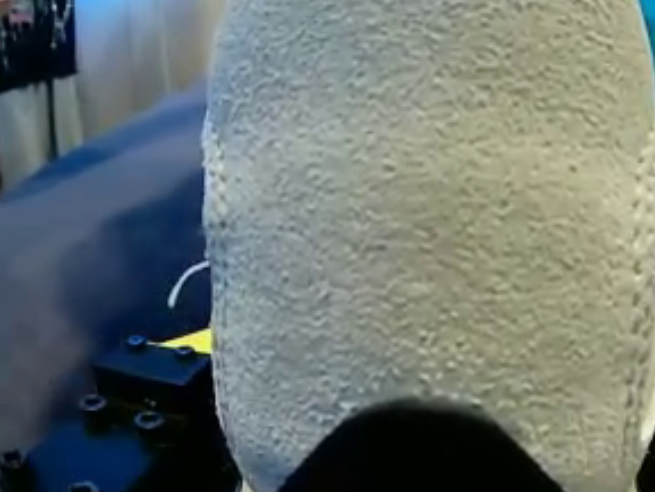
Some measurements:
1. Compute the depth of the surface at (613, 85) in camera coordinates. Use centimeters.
About 5.4 cm from the camera.
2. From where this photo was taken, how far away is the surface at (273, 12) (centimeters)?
I'd estimate 6.3 cm.
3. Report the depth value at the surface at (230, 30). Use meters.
0.068 m.
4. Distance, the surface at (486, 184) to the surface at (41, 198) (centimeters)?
36.9 cm
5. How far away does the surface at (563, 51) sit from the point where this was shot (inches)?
Roughly 2.1 in.
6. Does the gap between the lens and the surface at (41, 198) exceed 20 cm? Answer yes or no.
Yes
